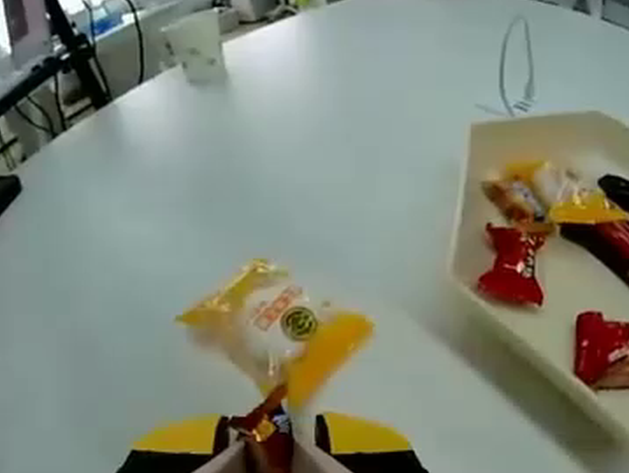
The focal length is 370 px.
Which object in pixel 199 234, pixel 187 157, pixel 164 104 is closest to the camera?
pixel 199 234

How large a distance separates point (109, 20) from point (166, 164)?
81.85 inches

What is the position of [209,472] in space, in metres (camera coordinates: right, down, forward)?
(-0.021, 0.052, 0.067)

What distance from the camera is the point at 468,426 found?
11.7 cm

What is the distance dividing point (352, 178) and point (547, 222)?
119 mm

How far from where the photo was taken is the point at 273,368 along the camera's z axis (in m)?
0.14

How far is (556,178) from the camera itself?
161 millimetres

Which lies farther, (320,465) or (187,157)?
(187,157)

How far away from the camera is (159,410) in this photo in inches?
5.49

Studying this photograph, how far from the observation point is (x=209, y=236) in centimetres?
21.4

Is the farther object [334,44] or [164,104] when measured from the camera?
[334,44]

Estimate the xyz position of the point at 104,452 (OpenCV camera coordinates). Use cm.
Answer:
(-9.0, 9.7, 12.5)

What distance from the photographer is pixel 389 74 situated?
33.8cm

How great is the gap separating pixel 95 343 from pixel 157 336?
0.04 m

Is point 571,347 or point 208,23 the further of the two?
point 208,23

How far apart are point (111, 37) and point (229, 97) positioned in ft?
5.64

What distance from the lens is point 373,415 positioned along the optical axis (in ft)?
0.42

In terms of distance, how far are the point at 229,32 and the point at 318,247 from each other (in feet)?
14.34

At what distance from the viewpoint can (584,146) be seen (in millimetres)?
196

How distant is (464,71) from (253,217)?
0.26m

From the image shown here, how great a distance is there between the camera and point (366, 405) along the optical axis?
5.16 inches

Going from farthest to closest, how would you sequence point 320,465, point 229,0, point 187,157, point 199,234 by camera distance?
point 229,0
point 187,157
point 199,234
point 320,465

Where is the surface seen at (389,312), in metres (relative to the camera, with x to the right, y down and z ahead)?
(0.033, 0.033, 0.159)
